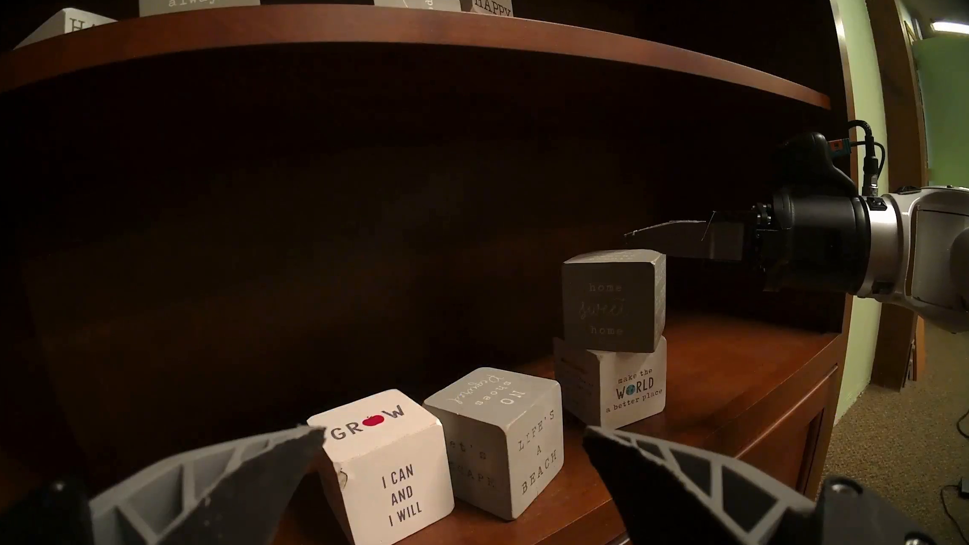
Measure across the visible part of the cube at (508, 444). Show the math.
Physical size ≈ 10.9 cm
Edges: (482, 367), (529, 504)
Size in pixels = sqrt((529 - 482)^2 + (504 - 367)^2) = 145 px
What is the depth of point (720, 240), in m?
0.259
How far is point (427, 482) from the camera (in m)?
0.274
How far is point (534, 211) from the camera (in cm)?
55.7
